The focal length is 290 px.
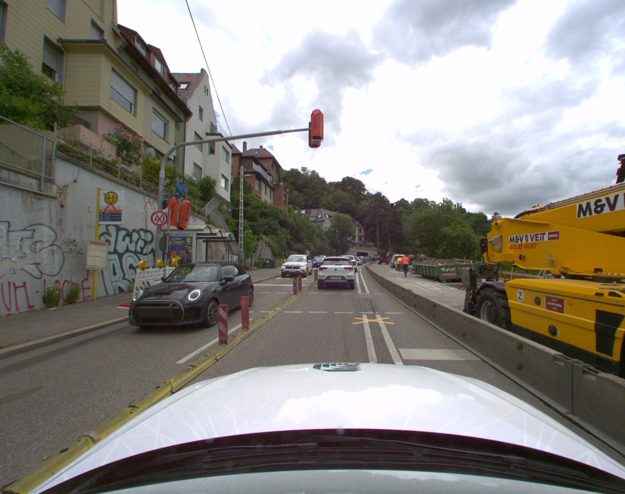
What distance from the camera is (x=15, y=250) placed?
301 inches

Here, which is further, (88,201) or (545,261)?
(88,201)

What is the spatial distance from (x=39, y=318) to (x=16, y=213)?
9.08ft

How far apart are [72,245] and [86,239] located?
54 cm

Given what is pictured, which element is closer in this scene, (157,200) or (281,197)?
(157,200)

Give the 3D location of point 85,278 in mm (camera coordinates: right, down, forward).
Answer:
(-6888, 951, 9358)

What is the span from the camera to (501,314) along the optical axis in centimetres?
451

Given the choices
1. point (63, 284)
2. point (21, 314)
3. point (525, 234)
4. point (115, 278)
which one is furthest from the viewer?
point (115, 278)

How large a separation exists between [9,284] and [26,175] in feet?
9.10

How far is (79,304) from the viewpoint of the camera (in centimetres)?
884

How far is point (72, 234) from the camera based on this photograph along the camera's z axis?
30.2 feet

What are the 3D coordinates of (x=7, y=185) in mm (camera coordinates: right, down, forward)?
(-7344, -1457, 7594)

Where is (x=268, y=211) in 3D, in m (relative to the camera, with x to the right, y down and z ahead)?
(-6.58, -5.33, 45.29)

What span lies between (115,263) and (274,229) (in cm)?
3381

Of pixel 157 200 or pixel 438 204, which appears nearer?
pixel 157 200

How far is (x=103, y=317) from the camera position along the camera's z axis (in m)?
7.29

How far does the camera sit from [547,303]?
3490 millimetres

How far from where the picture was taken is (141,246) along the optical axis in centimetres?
1237

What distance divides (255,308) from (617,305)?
7730 mm

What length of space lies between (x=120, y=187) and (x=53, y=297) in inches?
187

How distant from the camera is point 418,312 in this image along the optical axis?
24.8ft

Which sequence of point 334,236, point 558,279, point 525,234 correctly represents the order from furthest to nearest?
point 334,236 > point 525,234 > point 558,279

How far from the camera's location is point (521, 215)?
540 centimetres
